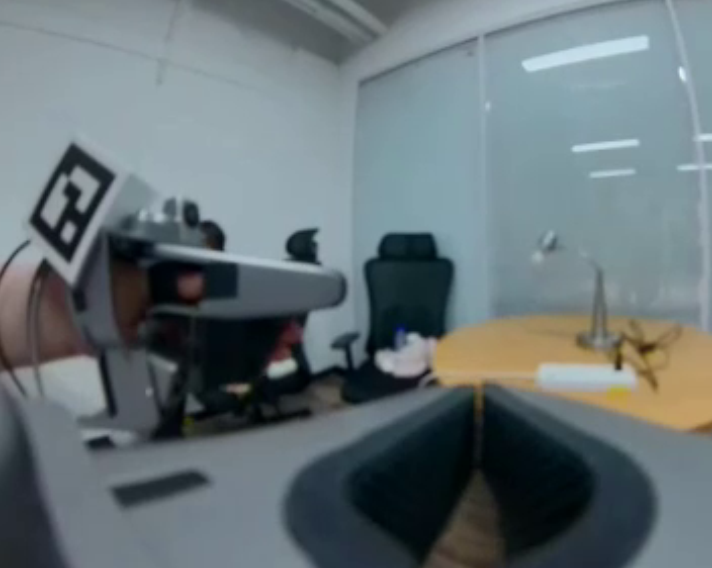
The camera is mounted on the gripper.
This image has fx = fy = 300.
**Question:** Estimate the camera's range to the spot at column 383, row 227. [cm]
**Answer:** The spot at column 383, row 227 sits 212 centimetres from the camera.

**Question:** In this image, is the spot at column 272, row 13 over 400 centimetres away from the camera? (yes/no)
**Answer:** no

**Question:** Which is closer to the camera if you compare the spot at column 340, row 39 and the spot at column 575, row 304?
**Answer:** When the spot at column 340, row 39 and the spot at column 575, row 304 are compared by distance to the camera, the closer is the spot at column 575, row 304.

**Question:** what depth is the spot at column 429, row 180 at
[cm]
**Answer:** From where the picture was taken, the spot at column 429, row 180 is about 179 centimetres away.

